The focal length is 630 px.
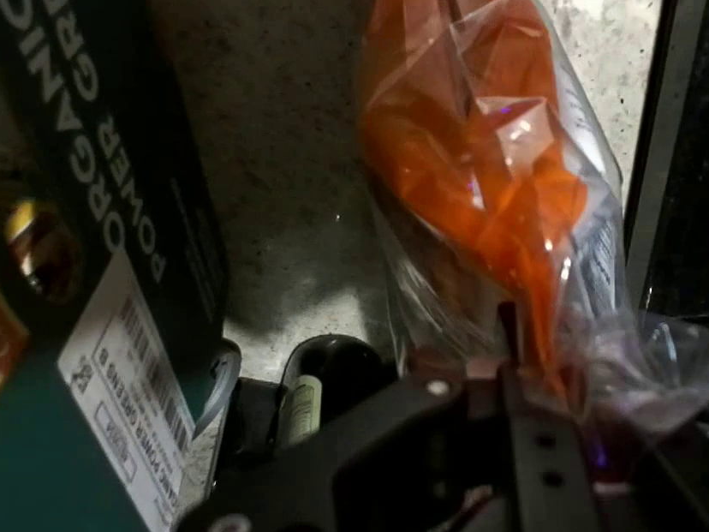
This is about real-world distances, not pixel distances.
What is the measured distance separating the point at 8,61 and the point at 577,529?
21.6 centimetres

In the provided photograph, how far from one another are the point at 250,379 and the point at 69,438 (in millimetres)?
316

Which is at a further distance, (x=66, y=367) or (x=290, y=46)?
(x=290, y=46)

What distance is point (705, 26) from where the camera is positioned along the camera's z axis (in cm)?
34.2

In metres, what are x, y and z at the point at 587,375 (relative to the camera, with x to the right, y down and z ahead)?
(0.047, 0.022, 0.123)

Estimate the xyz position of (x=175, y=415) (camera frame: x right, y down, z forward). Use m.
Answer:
(-0.091, 0.077, 0.331)

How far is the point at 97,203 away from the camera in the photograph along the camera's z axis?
0.263 m

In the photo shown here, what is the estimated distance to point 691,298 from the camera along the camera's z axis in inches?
17.89

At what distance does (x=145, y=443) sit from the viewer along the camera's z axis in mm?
292

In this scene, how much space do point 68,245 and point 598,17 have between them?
312 millimetres

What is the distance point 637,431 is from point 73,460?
20.3 centimetres

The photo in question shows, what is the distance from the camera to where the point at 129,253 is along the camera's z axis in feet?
0.956

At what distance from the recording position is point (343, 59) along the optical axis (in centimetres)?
38.1

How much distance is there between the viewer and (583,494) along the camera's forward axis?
0.273 ft

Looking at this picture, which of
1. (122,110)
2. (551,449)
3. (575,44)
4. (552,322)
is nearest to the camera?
(551,449)

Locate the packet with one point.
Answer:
(484, 137)

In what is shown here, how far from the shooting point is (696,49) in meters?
0.353

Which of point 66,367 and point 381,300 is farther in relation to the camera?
point 381,300
